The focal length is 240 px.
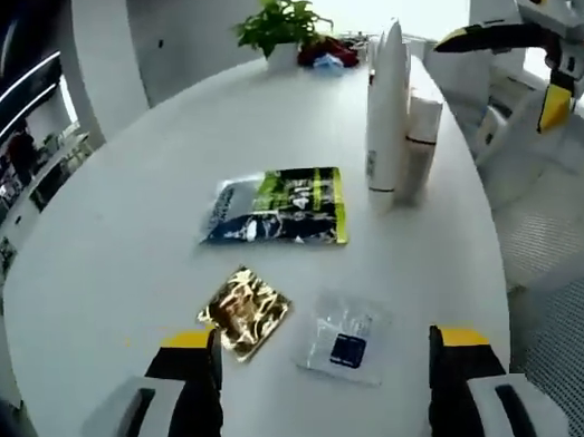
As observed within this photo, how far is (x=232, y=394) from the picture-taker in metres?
0.13

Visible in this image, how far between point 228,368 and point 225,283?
0.08m

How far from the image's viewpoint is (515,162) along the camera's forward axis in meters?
0.21

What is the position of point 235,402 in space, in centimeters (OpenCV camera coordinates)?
(-4.6, 13.1, 12.9)

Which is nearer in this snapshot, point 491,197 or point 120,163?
point 491,197

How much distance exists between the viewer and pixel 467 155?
11.42 inches

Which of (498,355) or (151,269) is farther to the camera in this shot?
(151,269)

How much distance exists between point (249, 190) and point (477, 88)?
152.1cm

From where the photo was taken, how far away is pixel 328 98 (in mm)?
503

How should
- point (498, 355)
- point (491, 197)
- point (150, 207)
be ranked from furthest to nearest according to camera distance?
point (150, 207)
point (491, 197)
point (498, 355)

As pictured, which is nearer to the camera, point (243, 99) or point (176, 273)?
point (176, 273)

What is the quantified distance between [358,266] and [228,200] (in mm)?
172

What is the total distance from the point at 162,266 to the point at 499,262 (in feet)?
1.15

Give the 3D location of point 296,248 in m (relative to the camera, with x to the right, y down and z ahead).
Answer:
(0.004, 0.027, 0.218)

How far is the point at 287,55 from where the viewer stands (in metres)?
0.79

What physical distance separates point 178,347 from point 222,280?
0.421 feet

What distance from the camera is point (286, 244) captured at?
0.22m

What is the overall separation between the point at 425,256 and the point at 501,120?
1.30 m

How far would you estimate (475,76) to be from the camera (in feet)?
2.93

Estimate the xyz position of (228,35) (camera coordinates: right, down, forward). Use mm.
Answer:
(-773, -2032, 1974)

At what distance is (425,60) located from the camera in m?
1.00

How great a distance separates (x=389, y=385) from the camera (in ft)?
0.40

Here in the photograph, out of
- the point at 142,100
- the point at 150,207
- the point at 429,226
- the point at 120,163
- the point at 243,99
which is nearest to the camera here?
the point at 429,226
